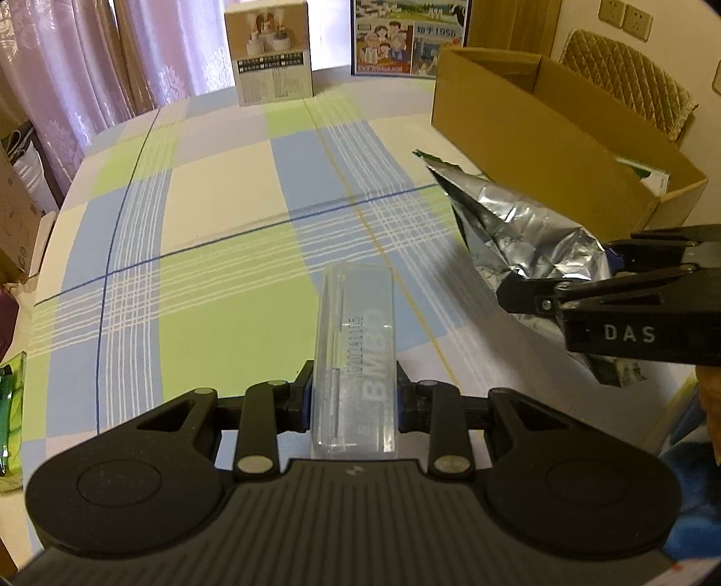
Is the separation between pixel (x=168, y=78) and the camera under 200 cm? yes
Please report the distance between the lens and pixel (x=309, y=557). about 3.8 cm
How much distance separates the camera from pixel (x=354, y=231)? about 32.9 cm
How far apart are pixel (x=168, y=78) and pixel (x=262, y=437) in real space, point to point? about 152.8 cm
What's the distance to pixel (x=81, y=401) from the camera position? about 21.6 cm
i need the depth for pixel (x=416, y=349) about 25.5 cm
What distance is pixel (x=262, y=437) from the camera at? about 7.1 cm
